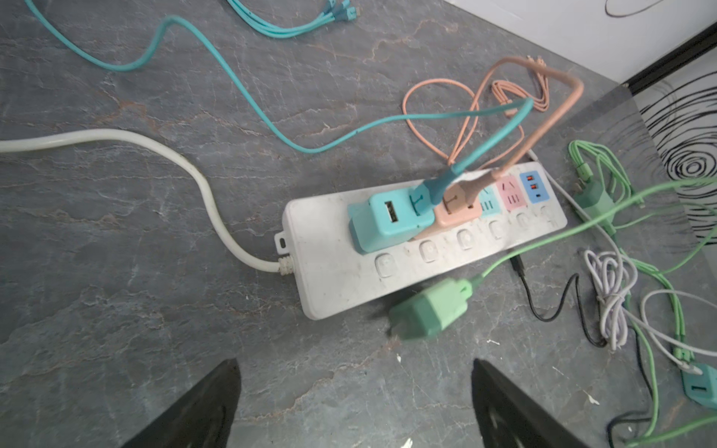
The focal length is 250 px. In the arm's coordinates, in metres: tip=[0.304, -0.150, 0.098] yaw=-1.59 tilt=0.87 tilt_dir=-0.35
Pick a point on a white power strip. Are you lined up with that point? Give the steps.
White power strip: pixel (342, 279)
Where the gripper would land if it went straight down: (309, 346)
Gap right in the picture ≈ 0.015 m
Gap up in the picture ≈ 0.041 m
Picture right, in the arm's axes = (cos(yaw), sin(yaw)) = (cos(-1.59), sin(-1.59)) = (-0.019, -1.000)
Picture up, in the arm's axes = (-sin(yaw), cos(yaw)) = (1.000, -0.019)
Move = gap right × picture right + gap up × picture up = 0.015 × (-0.019, -1.000) + 0.041 × (1.000, -0.019) = (0.041, -0.016) m
New position = tip + move = (0.304, -0.150) + (0.041, -0.016) = (0.345, -0.166) m
Length of the move = √(0.041² + (-0.016)²) = 0.044 m
Lined up (within 0.02 m)? 0.044 ≥ 0.02, so no
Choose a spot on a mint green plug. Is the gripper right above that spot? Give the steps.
Mint green plug: pixel (422, 316)
Where the gripper would land if it went straight down: (309, 346)
Gap right in the picture ≈ 0.072 m
Gap up in the picture ≈ 0.018 m
Picture right, in the arm's axes = (cos(yaw), sin(yaw)) = (cos(-1.59), sin(-1.59)) = (-0.019, -1.000)
Picture up, in the arm's axes = (-sin(yaw), cos(yaw)) = (1.000, -0.019)
Move = gap right × picture right + gap up × picture up = 0.072 × (-0.019, -1.000) + 0.018 × (1.000, -0.019) = (0.017, -0.072) m
New position = tip + move = (0.304, -0.150) + (0.017, -0.072) = (0.321, -0.222) m
Length of the move = √(0.017² + (-0.072)²) = 0.074 m
Lined up (within 0.02 m)? 0.074 ≥ 0.02, so no
